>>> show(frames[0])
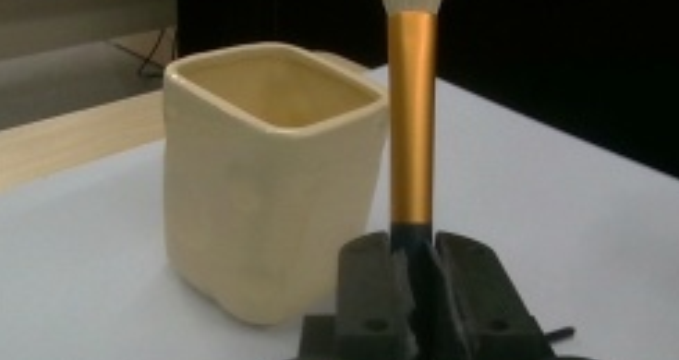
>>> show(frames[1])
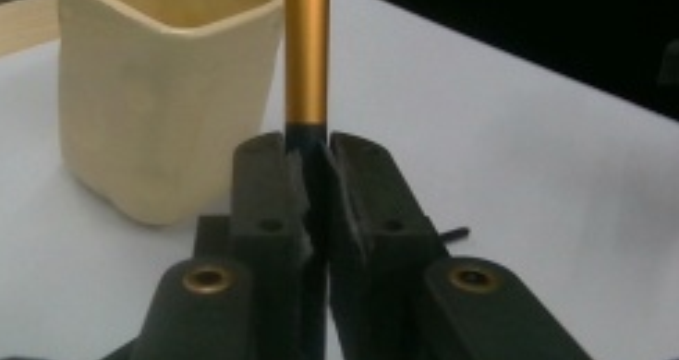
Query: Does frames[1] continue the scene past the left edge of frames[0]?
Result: No.
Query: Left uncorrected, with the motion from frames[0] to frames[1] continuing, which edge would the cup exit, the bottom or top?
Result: Top.
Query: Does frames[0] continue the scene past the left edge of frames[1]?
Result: Yes.
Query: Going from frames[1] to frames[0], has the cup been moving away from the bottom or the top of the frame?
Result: The top.
